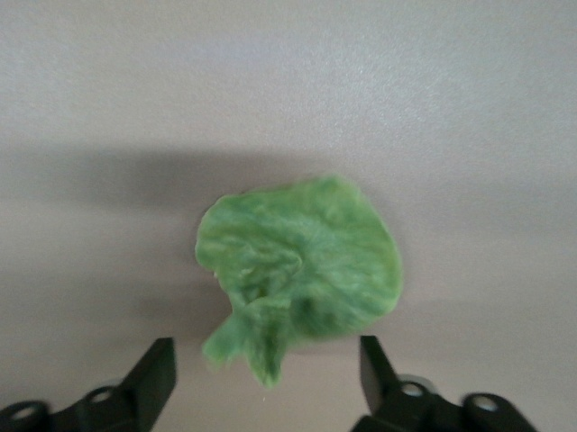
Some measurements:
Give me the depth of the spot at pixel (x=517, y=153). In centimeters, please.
18.4 cm
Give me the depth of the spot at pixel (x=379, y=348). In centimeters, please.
13.6 cm
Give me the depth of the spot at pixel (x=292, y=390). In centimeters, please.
21.8 cm
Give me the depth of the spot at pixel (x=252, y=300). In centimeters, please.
19.5 cm
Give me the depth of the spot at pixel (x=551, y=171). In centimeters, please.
18.7 cm
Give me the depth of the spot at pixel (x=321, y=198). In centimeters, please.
18.5 cm
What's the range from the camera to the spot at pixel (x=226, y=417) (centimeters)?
22.2 cm
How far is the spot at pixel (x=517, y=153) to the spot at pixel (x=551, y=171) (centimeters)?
2.2 cm
